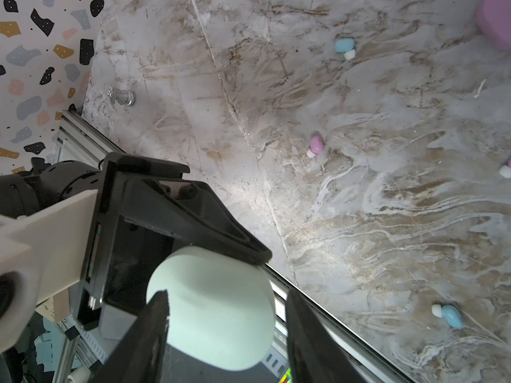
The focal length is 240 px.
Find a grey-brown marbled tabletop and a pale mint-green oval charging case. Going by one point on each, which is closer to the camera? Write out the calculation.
Grey-brown marbled tabletop: at (372, 231), depth ≈ 30.6 cm
Pale mint-green oval charging case: at (215, 310), depth ≈ 10.8 cm
Comparison: 10.8 < 30.6
Closer: pale mint-green oval charging case
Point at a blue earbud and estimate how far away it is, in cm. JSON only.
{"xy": [448, 316], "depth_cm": 26.7}
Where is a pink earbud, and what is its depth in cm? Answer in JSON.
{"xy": [315, 145], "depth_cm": 31.6}
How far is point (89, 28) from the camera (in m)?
0.560
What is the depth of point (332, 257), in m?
0.331
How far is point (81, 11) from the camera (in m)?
0.533
